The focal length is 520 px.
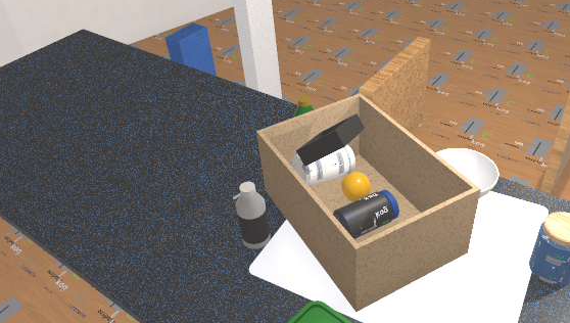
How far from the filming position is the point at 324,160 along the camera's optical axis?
3.482ft

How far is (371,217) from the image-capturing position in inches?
40.28

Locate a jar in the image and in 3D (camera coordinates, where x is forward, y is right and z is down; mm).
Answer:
[368,213], at (1023, 165, 103)

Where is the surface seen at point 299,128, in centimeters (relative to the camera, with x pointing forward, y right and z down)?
(113.0, 3.3, -7.2)

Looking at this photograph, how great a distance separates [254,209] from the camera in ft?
3.282

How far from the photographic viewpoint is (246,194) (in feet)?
3.239

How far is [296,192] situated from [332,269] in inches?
6.22

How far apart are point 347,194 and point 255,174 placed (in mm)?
251

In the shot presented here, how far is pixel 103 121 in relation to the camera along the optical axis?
148.7 centimetres

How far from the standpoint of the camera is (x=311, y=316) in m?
0.927

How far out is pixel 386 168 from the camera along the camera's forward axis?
3.817 feet

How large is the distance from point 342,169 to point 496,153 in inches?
71.08

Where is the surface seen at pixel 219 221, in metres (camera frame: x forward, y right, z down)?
(1.137, -0.143, 0.131)

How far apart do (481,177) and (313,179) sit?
392 mm

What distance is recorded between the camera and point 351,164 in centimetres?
109.5

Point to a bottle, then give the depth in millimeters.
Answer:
(252,217), 1007 millimeters
